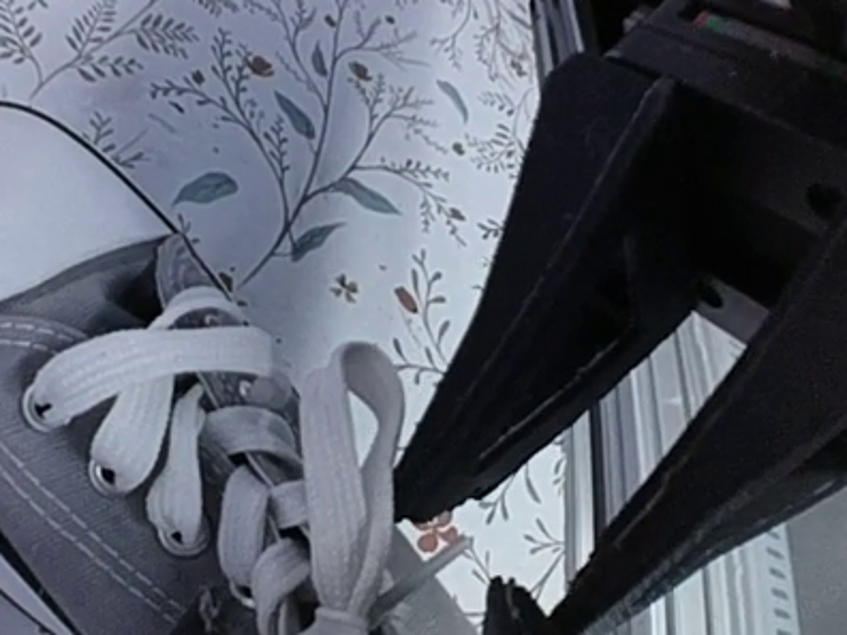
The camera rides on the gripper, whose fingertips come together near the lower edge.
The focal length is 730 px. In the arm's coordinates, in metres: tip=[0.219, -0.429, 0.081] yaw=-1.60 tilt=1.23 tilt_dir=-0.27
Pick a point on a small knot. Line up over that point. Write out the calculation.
Small knot: at (339, 633)
Spot straight below the gripper: (354, 621)
Error right in the picture ≈ -0.002 m
Error up in the picture ≈ -0.002 m
Picture right, in the arm's axes = (cos(yaw), sin(yaw)) = (cos(-1.60), sin(-1.60)) = (-0.029, -1.000)
Picture up, in the arm's axes = (-sin(yaw), cos(yaw)) = (1.000, -0.029)
Move = error right · picture right + error up · picture up = -0.002 · (-0.029, -1.000) + (-0.002) · (1.000, -0.029) = (-0.002, 0.002) m
Goal = tip + move = (0.219, -0.429) + (-0.002, 0.002) = (0.217, -0.427) m
Distance to move = √((-0.002)² + 0.002²) = 0.003 m
Lined up before moving (within 0.02 m)? 0.003 < 0.02, so yes
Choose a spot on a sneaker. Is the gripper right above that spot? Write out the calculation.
Sneaker: at (82, 413)
Spot straight below the gripper: (354, 621)
Error right in the picture ≈ -0.039 m
Error up in the picture ≈ 0.033 m
Picture right, in the arm's axes = (cos(yaw), sin(yaw)) = (cos(-1.60), sin(-1.60)) = (-0.029, -1.000)
Picture up, in the arm's axes = (-sin(yaw), cos(yaw)) = (1.000, -0.029)
Move = error right · picture right + error up · picture up = -0.039 · (-0.029, -1.000) + 0.033 · (1.000, -0.029) = (0.034, 0.038) m
Goal = tip + move = (0.219, -0.429) + (0.034, 0.038) = (0.253, -0.391) m
Distance to move = √(0.034² + 0.038²) = 0.051 m
Lined up (within 0.02 m)? 0.051 ≥ 0.02, so no
